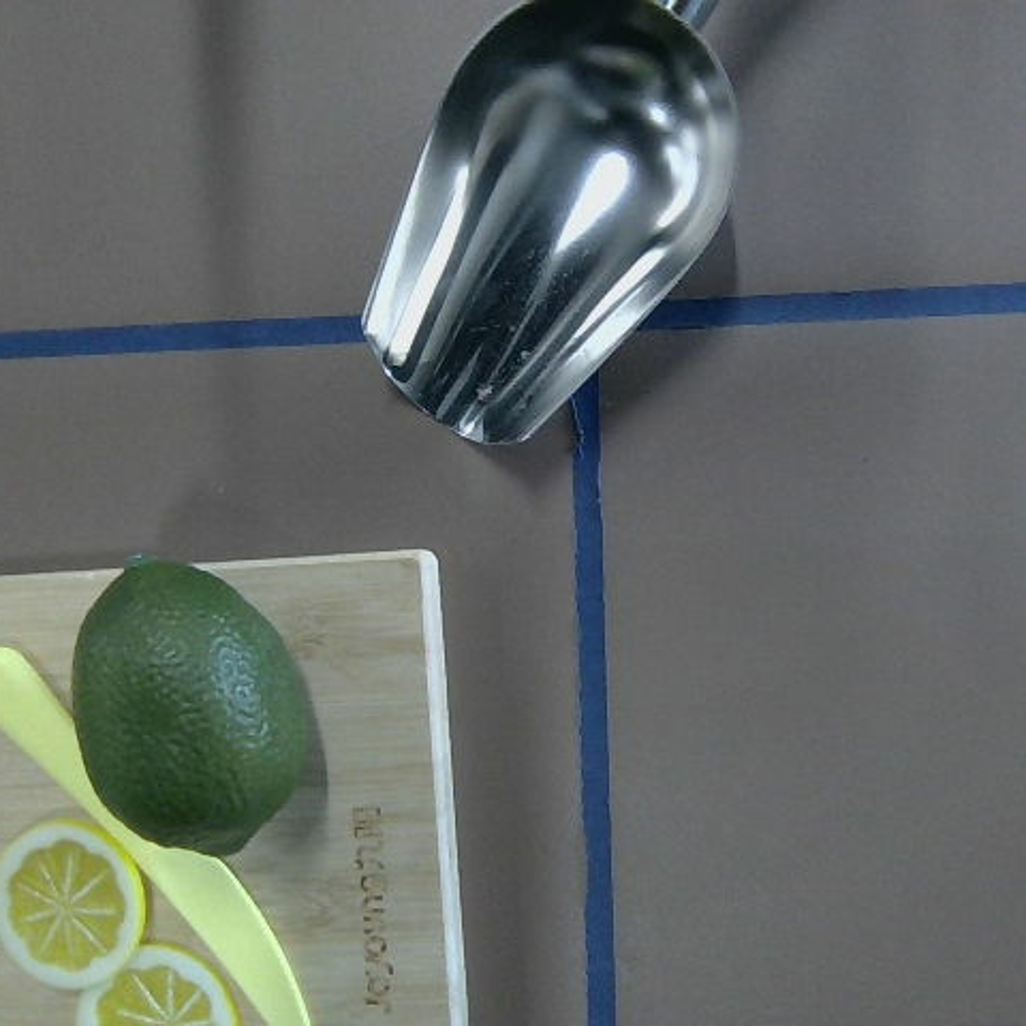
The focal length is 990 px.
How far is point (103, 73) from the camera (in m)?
0.36
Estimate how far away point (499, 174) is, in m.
0.33
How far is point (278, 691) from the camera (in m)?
0.31
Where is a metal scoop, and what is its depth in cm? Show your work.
Position in the image: (571, 187)
Endpoints: (422, 154), (693, 258)
Size in the image = sqrt((693 - 422)**2 + (258 - 154)**2) = 290 px
Physical size ~ 9.5 cm
Distance = focal length * physical size / size in the image = 990 * 9.5 / 290 = 32.4 cm
